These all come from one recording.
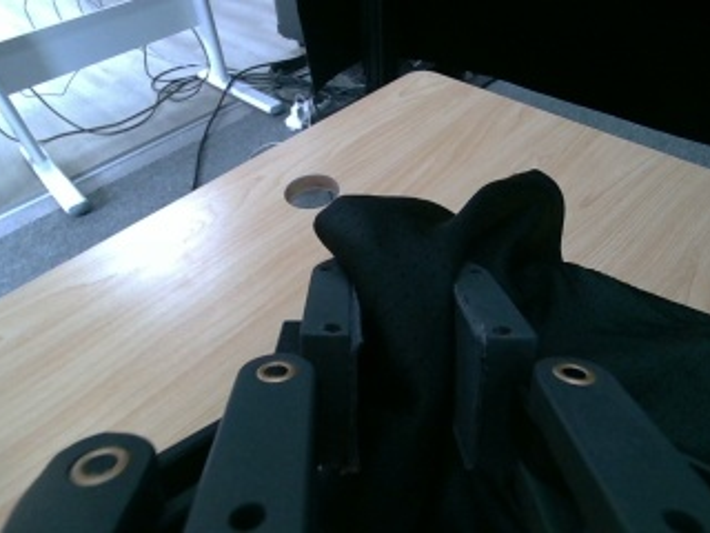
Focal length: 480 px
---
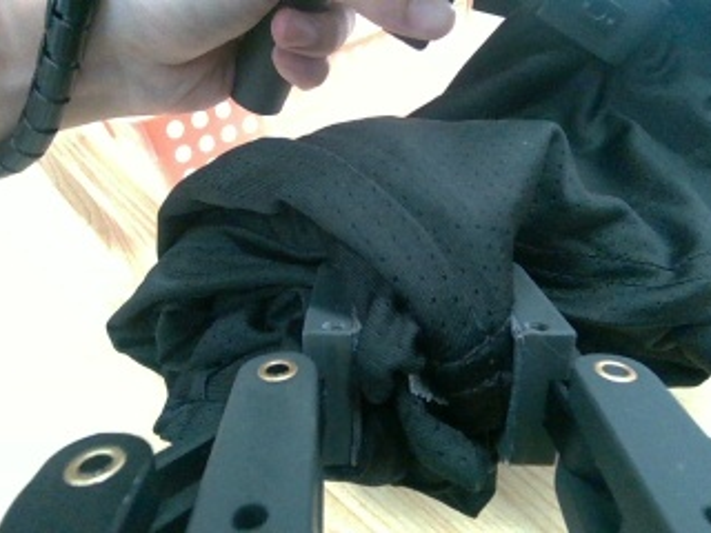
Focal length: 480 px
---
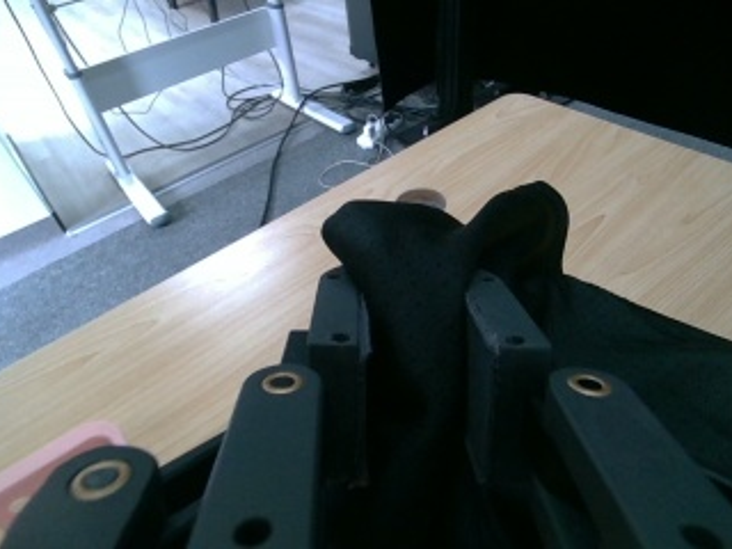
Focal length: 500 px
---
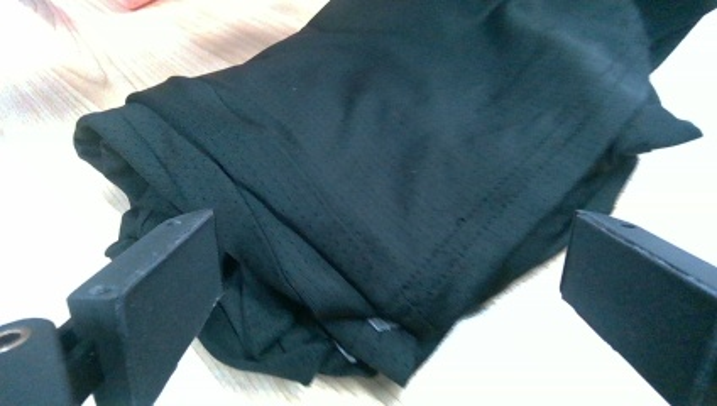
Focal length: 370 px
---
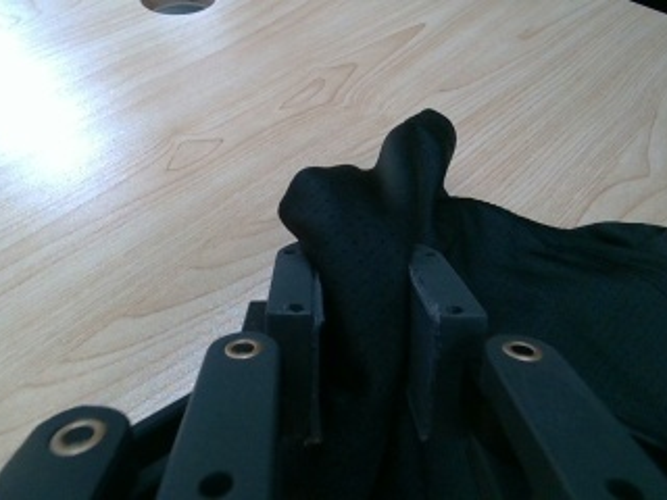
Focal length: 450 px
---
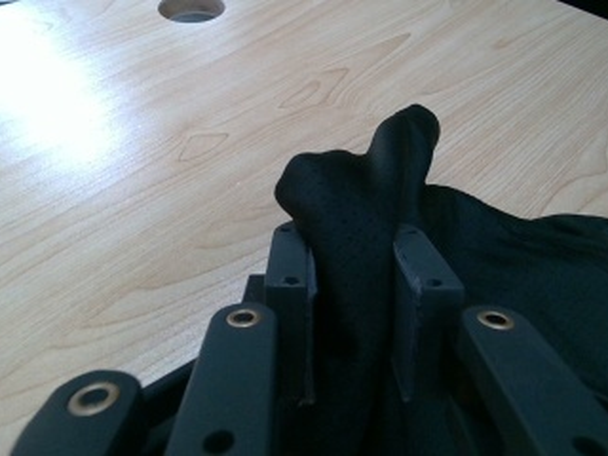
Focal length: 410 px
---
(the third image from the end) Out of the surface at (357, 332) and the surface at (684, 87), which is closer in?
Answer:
surface at (357, 332)
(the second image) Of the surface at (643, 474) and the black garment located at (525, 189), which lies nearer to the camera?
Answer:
surface at (643, 474)
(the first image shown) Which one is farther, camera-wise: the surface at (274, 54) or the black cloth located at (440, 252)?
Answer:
surface at (274, 54)
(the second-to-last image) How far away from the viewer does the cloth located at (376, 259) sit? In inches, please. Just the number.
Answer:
4.0
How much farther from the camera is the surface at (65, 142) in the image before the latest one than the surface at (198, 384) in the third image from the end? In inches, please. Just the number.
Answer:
3.8
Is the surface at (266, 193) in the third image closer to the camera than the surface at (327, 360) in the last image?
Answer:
no
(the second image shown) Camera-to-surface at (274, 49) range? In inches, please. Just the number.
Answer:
6.8
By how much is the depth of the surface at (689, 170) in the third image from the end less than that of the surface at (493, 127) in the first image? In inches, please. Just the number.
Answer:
13.4
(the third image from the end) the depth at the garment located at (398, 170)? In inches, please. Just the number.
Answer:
4.7
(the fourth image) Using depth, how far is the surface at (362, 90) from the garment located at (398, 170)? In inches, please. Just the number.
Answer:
1.6
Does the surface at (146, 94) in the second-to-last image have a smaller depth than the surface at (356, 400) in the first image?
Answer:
no
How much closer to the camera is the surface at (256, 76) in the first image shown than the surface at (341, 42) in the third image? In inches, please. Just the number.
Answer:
23.9
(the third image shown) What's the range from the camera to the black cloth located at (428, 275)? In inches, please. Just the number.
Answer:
3.9
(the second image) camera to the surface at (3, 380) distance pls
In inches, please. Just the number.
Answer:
9.5
